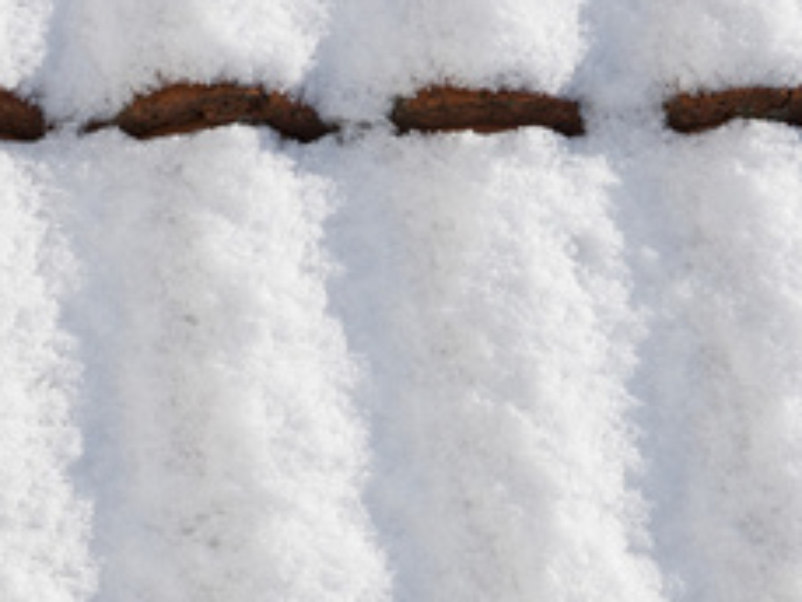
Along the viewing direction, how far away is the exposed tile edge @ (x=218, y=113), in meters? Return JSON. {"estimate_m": 1.2}
